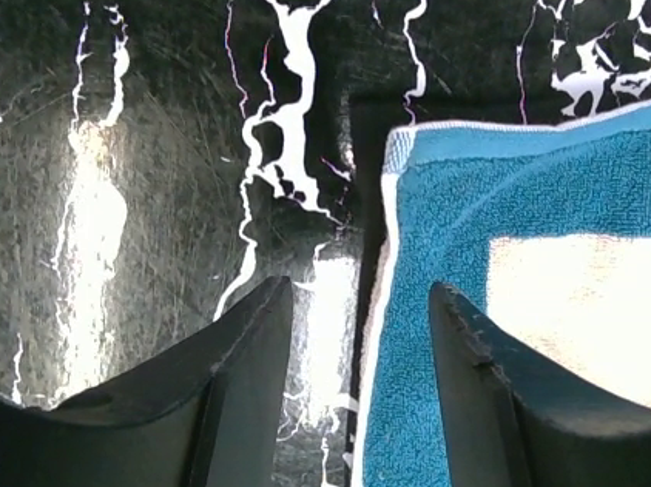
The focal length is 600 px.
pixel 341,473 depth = 22.9 centimetres
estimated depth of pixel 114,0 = 17.2 centimetres
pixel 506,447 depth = 7.5 centimetres
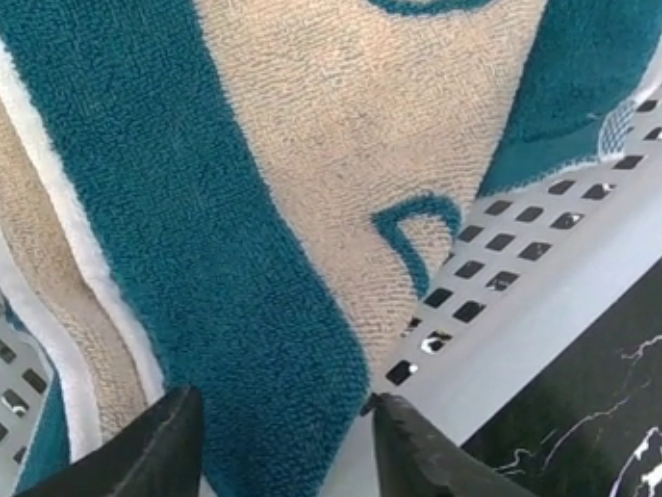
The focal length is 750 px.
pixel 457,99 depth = 19.8 centimetres
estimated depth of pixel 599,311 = 16.1 centimetres
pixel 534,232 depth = 17.7 centimetres
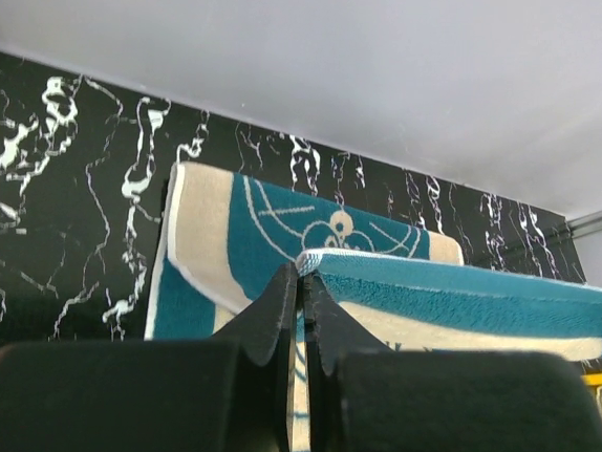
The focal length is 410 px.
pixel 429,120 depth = 45.3 centimetres
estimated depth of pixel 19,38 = 31.8 centimetres
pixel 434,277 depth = 19.0 centimetres
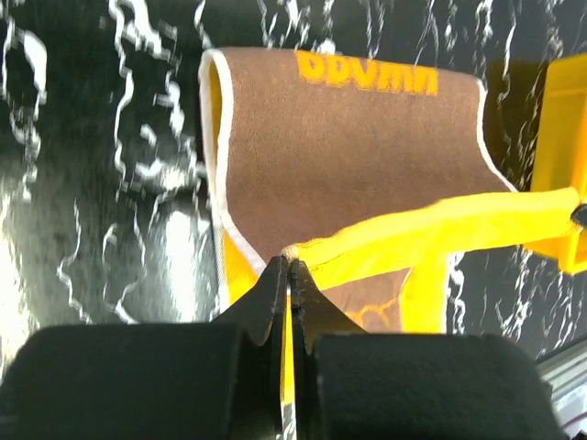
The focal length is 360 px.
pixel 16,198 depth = 19.1 centimetres
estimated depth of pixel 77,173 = 20.3 centimetres
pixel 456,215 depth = 22.3 centimetres
